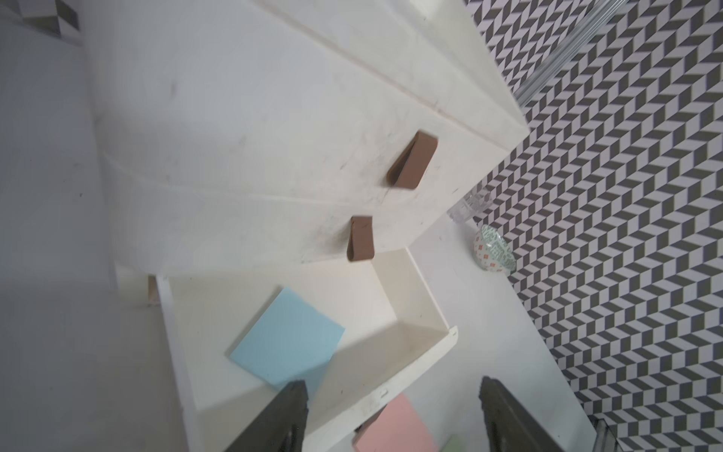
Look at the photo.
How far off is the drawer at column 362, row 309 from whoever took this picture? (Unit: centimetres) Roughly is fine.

33 cm

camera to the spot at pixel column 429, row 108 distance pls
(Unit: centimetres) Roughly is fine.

13 cm

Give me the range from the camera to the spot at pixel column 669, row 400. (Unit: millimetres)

517 mm

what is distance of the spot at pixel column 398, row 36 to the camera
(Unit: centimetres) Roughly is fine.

10 cm

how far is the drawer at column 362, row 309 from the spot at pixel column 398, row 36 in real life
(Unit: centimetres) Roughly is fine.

28 cm

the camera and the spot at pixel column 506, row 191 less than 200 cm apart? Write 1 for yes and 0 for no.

1

